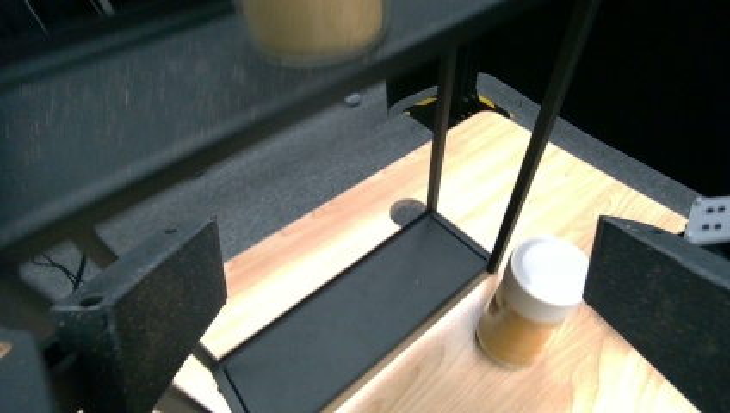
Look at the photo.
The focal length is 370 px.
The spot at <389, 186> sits 52.1 centimetres from the camera.
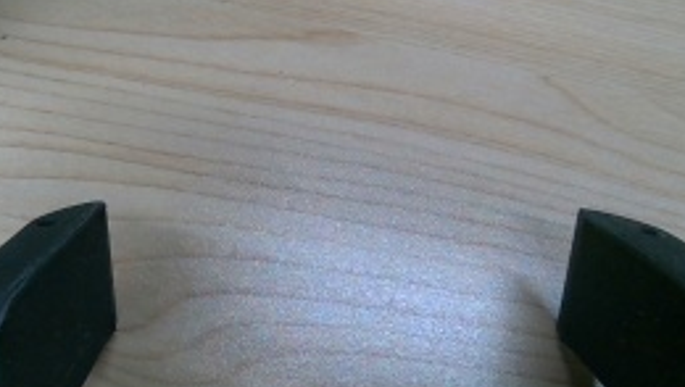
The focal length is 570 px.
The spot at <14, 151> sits 10.8 centimetres from the camera.
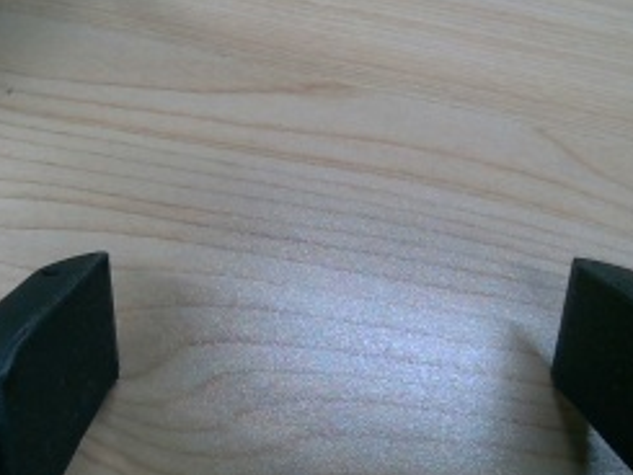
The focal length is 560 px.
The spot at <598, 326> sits 8.7 centimetres from the camera.
